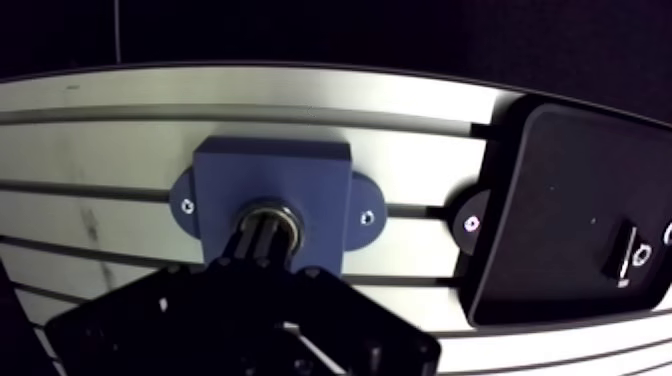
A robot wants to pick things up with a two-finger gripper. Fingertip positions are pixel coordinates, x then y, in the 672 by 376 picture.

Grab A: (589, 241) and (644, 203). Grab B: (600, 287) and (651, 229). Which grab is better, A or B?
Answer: B

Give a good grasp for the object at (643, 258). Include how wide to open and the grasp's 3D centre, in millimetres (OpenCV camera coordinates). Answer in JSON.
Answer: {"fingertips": [[605, 297], [651, 201]], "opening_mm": 84, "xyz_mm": [218, 40, 217]}

